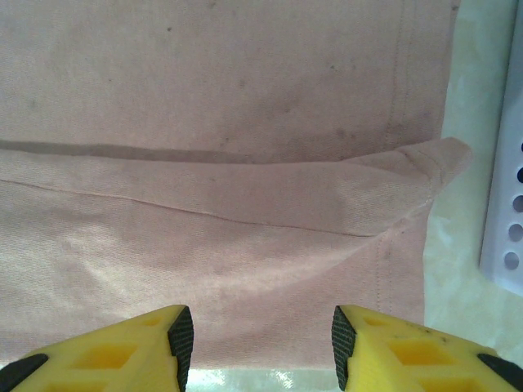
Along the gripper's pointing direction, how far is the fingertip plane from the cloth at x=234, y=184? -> About 3.2 inches
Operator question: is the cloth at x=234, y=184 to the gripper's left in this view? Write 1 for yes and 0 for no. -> 1
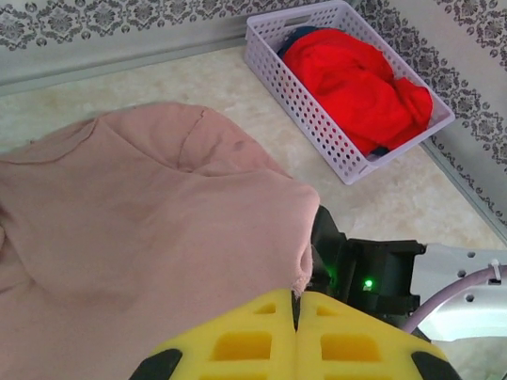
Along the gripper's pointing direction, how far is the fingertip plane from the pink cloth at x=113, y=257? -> About 10.0 inches
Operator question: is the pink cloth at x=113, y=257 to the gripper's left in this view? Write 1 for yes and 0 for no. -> 1
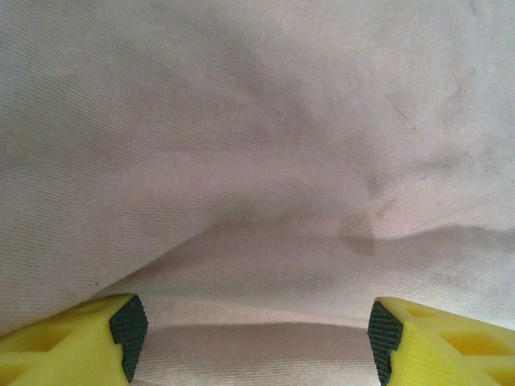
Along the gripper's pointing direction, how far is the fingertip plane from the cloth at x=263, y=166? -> About 1.1 inches
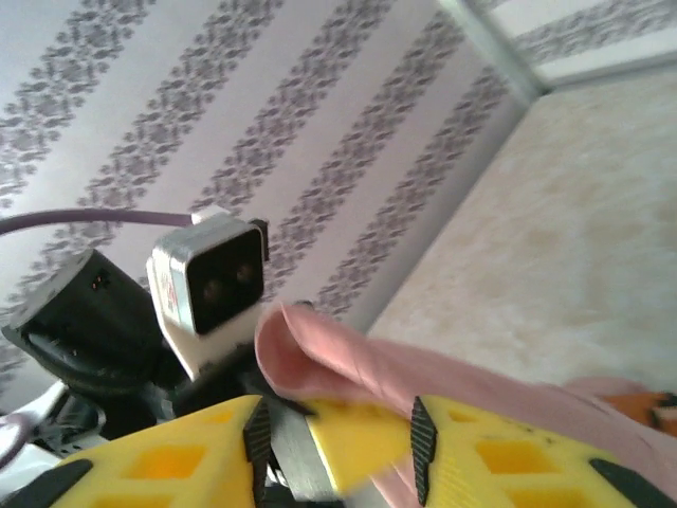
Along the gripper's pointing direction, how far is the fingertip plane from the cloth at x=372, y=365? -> About 2.0 inches
